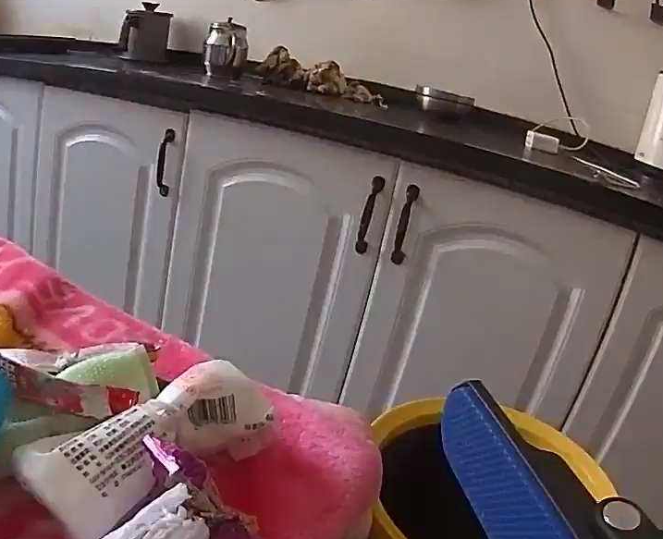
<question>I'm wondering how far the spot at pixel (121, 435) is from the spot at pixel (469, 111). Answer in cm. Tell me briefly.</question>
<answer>About 113.6 cm apart.</answer>
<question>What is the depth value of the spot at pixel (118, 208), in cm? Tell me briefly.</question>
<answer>Roughly 109.0 cm from the viewpoint.</answer>
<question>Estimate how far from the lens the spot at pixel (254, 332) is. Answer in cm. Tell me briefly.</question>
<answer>105.0 cm, roughly.</answer>
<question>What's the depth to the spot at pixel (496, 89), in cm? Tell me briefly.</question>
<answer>Roughly 130.0 cm from the viewpoint.</answer>
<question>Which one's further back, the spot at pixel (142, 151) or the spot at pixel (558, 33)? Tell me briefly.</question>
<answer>The farther one is the spot at pixel (558, 33).</answer>
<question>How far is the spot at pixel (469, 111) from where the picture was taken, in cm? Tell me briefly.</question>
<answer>It's about 123.3 cm away.</answer>
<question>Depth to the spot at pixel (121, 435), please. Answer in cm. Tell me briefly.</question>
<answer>Roughly 27.6 cm.</answer>
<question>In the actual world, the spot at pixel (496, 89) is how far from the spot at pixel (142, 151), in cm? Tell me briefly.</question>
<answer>My estimate is 84.0 cm.</answer>
